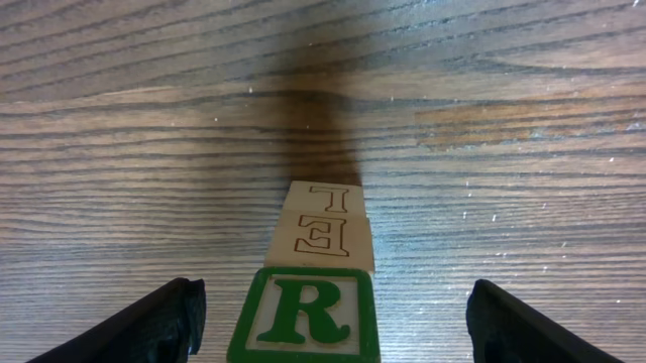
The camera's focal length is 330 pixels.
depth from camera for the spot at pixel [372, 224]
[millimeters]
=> about 149 mm
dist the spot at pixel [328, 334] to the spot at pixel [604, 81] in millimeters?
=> about 133 mm
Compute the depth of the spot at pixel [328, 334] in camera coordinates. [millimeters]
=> about 67 mm
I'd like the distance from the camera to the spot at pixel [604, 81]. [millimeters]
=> about 119 mm
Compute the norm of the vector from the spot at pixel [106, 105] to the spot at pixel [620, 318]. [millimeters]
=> about 258 mm
